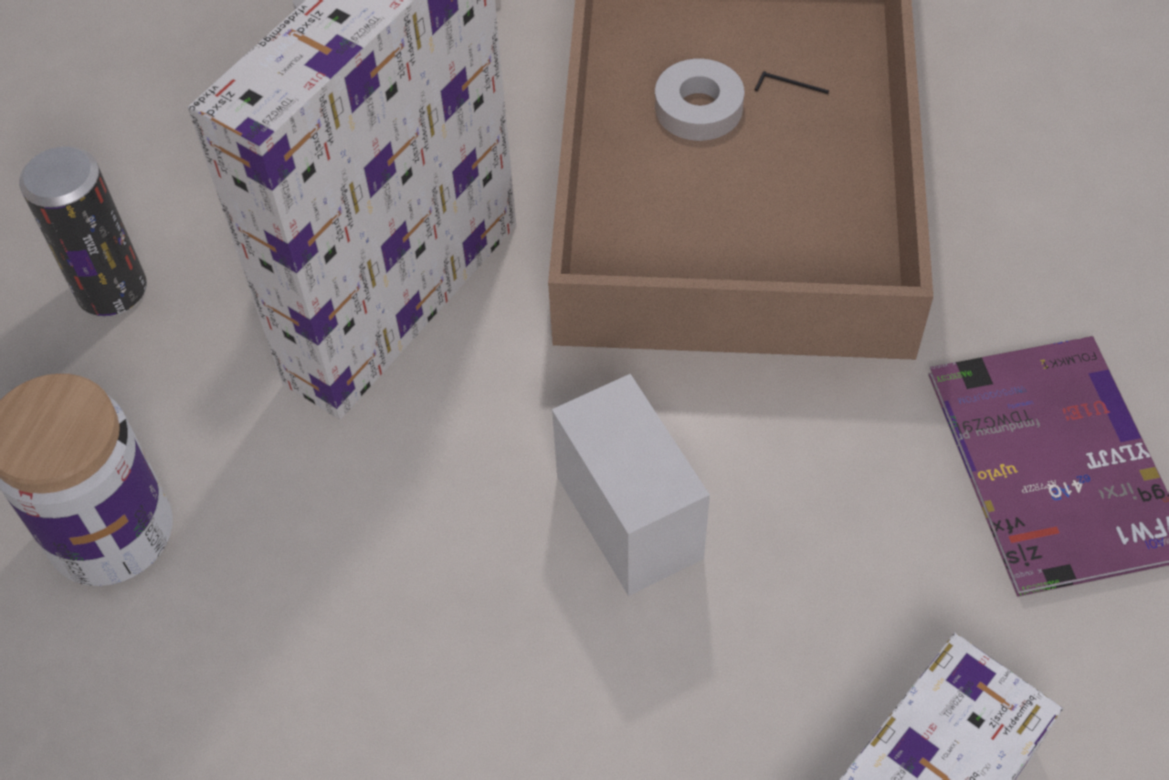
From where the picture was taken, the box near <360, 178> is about 94.9 centimetres away.
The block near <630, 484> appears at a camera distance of 94.9 centimetres.
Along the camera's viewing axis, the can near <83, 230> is 105.2 centimetres out.
